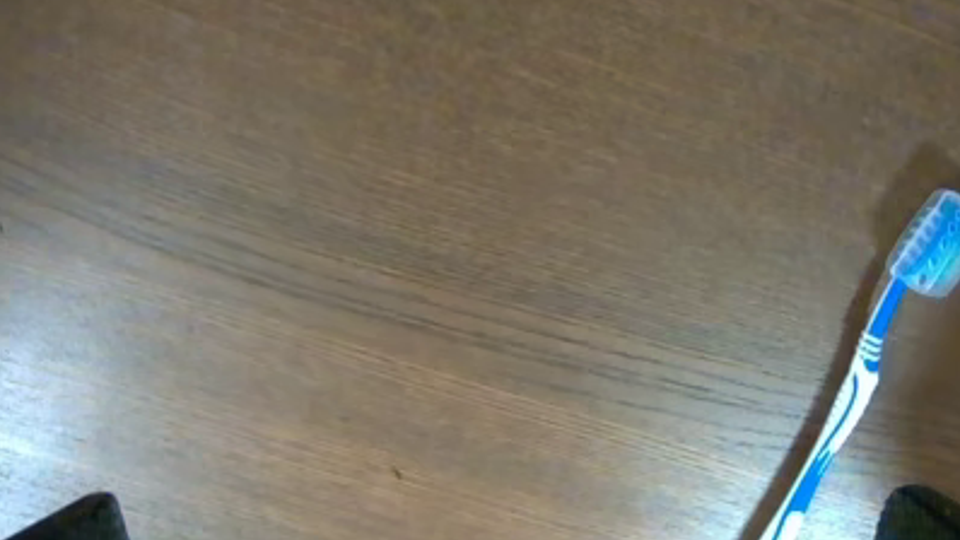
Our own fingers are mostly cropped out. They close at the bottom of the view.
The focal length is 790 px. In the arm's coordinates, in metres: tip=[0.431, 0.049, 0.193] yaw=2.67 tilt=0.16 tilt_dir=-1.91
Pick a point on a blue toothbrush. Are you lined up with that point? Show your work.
Blue toothbrush: pixel (949, 230)
Where the gripper would land: (524, 185)
Error right in the picture ≈ 0.152 m
Error up in the picture ≈ -0.011 m
Picture right, in the arm's axes = (cos(yaw), sin(yaw)) = (cos(2.67), sin(2.67)) = (-0.891, 0.454)
Picture up, in the arm's axes = (-sin(yaw), cos(yaw)) = (-0.454, -0.891)
Move = error right × picture right + error up × picture up = 0.152 × (-0.891, 0.454) + (-0.011) × (-0.454, -0.891) = (-0.130, 0.079) m
Goal = tip + move = (0.431, 0.049) + (-0.130, 0.079) = (0.301, 0.128) m
Distance to move = √((-0.130)² + 0.079²) = 0.152 m
Lined up (within 0.02 m)? 0.152 ≥ 0.02, so no
